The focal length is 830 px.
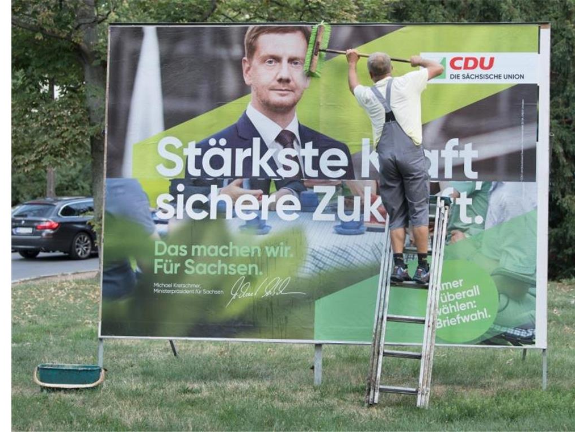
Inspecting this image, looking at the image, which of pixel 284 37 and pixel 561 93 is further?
pixel 561 93

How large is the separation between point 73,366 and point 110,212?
153 centimetres

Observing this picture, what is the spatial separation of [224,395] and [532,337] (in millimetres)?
2997

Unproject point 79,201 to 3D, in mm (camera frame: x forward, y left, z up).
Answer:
(23981, 5968, 415)

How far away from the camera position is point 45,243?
22.6 meters

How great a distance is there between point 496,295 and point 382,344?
1.42 m

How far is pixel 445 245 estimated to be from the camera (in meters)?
7.99

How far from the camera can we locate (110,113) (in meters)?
8.30

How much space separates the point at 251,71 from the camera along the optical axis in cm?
818

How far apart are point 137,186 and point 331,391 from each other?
9.02ft

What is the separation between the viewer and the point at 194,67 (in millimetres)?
8202

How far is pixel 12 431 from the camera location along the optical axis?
264 inches

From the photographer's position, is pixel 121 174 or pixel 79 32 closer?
pixel 121 174

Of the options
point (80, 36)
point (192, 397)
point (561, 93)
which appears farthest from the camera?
point (561, 93)

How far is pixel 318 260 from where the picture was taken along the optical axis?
26.7 ft

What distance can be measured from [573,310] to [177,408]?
7947mm

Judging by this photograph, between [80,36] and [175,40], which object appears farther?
[80,36]

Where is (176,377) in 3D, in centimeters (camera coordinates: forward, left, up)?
(853, 114, -165)

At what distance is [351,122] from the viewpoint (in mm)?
8054

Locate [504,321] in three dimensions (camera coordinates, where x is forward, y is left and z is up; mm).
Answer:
(8040, -2104, -1019)

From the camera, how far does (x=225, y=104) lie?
26.9 feet

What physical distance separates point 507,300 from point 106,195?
159 inches

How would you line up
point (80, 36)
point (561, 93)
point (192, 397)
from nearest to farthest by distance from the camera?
1. point (192, 397)
2. point (80, 36)
3. point (561, 93)
